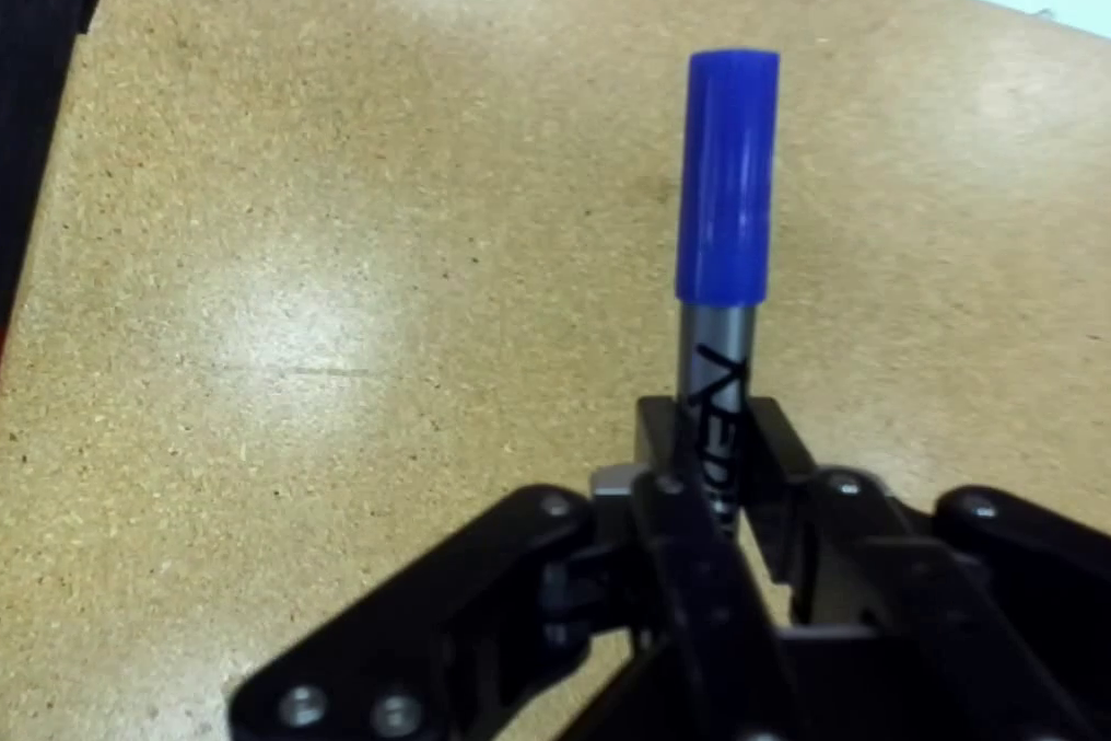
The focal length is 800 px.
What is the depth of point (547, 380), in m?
0.307
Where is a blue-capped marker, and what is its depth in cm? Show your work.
Pixel: (732, 95)
Opposite edges: (676, 287), (765, 292)
Span in pixels = √((765 - 676)² + (292 - 287)²) = 89 px
Real span ≈ 1.8 cm
Distance from the camera = focal length · real span / span in pixels = 800 · 1.8 / 89 = 16.2 cm
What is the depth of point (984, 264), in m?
0.327
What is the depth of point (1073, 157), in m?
0.330
